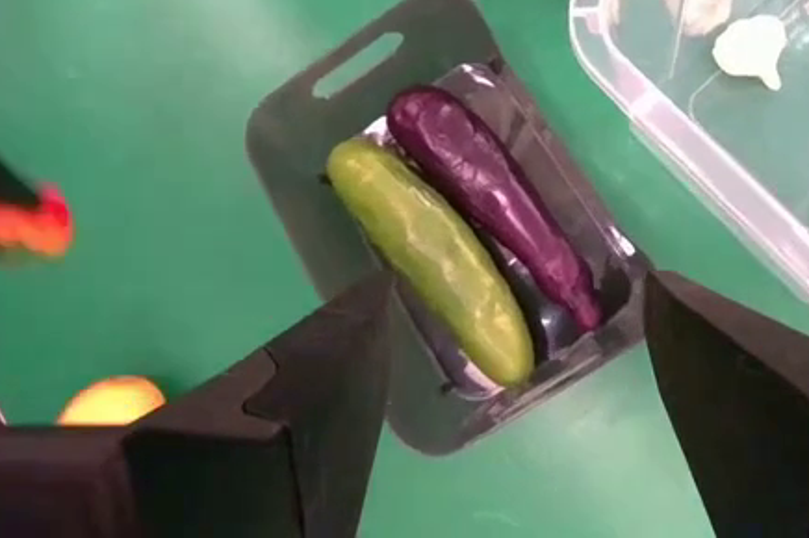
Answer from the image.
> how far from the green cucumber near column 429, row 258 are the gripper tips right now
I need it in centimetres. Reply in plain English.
Straight-line range from the fingertips to the green cucumber near column 429, row 258: 21.2 centimetres.
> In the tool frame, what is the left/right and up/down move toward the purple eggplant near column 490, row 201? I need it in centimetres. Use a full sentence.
In the gripper's frame, pointing the fingers straight at the purple eggplant near column 490, row 201 calls for a shift of 0.5 centimetres to the left and 5.7 centimetres down.
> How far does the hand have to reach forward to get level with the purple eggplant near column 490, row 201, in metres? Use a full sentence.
The along-axis distance from the fingertips to the purple eggplant near column 490, row 201 works out to 0.208 metres.
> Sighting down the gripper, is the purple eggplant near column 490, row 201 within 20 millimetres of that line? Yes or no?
no
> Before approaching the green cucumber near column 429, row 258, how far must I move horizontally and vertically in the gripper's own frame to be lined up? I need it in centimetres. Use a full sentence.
To center the green cucumber near column 429, row 258 on the tool axis, the gripper moves 3.7 centimetres to the left and 8.3 centimetres down.
